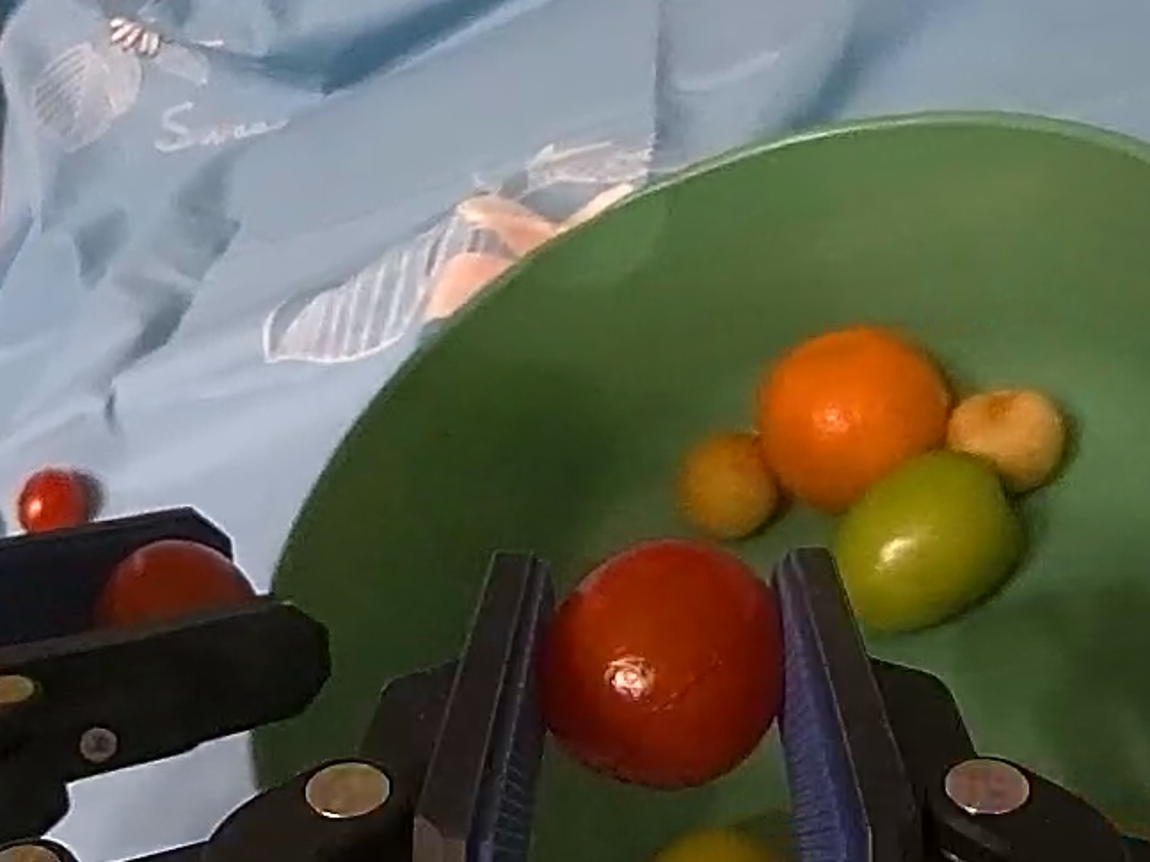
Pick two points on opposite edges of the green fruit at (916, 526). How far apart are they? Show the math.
True span ≈ 3.3 cm
Edges: (888, 472), (961, 611)
Apparent span = √((961 - 888)² + (611 - 472)²) = 157 px
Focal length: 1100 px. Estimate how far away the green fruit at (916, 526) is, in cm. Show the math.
Distance from the camera = focal length × true span / apparent span = 1100 × 3.3 / 157 = 23.1 cm
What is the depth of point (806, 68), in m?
0.386
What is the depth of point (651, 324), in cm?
27.0
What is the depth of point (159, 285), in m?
0.482
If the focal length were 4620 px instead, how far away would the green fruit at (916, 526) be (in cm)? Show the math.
Distance from the camera = focal length × true span / apparent span = 4620 × 3.3 / 157 = 97.1 cm
